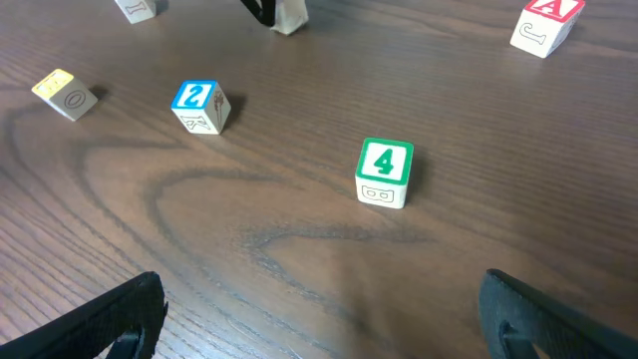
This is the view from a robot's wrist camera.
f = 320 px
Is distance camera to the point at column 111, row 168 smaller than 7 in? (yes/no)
no
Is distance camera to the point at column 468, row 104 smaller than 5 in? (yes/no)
no
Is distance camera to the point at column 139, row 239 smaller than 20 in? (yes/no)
yes
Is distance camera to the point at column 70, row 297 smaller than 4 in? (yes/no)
no
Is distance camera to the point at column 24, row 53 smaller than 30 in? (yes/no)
yes
